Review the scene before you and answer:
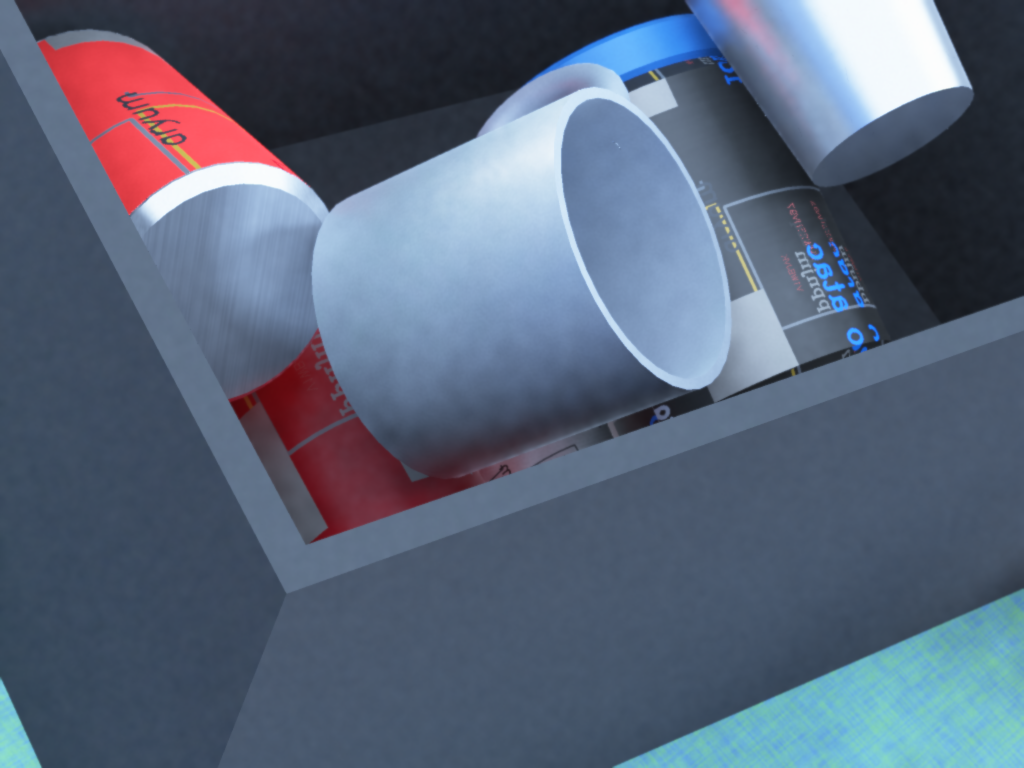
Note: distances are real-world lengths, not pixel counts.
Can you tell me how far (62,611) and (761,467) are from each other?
0.186 metres

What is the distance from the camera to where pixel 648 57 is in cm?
63.7

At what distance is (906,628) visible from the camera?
2.341 ft

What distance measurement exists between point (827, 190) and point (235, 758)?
42.1cm

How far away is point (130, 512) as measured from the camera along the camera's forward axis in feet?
1.601

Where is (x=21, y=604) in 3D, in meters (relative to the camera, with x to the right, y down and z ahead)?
(-0.133, 0.060, 0.589)

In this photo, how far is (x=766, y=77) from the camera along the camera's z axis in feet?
2.012

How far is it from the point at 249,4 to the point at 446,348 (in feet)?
0.611

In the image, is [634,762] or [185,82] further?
[634,762]

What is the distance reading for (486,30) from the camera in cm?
77.2

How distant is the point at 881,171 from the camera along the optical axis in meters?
0.813

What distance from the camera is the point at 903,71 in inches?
23.46

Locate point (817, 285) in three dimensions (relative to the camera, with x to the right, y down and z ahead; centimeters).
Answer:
(8.8, -2.8, 62.6)

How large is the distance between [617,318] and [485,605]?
6.12 inches

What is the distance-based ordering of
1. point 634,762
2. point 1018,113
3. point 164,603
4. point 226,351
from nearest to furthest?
point 164,603 < point 226,351 < point 634,762 < point 1018,113

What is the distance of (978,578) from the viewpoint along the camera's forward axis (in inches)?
27.78

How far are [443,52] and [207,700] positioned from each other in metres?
0.350

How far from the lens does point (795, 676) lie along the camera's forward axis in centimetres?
69.1

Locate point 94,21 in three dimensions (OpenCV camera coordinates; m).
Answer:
(-0.127, -0.110, 0.660)

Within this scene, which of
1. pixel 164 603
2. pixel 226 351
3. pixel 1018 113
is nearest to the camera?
pixel 164 603

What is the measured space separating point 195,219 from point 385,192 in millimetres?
51

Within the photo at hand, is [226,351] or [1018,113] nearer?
[226,351]

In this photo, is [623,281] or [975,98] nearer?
[623,281]
